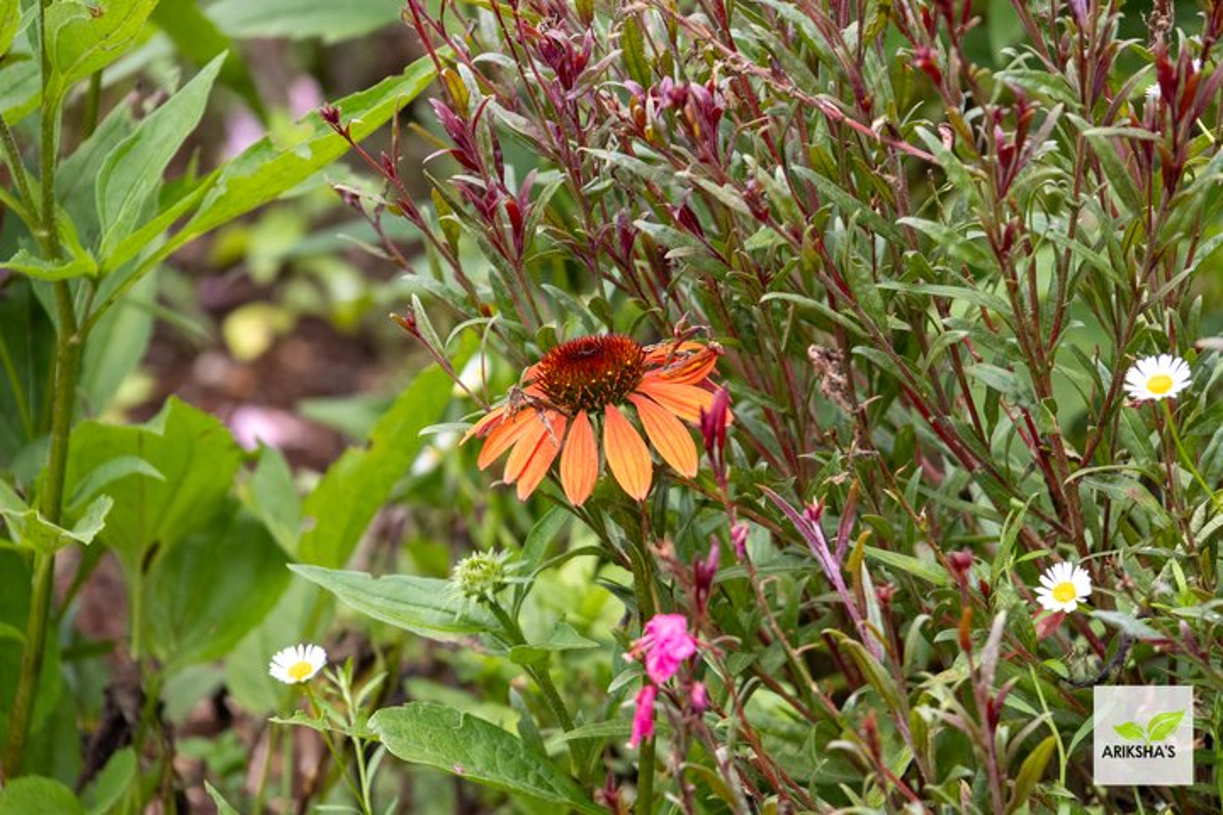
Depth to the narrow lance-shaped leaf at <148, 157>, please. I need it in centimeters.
I'd say 81 cm.
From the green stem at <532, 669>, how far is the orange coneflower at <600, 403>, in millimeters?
About 93 mm apart.
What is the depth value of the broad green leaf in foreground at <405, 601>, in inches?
28 in from the camera.
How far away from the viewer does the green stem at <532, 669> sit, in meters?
0.72 m.
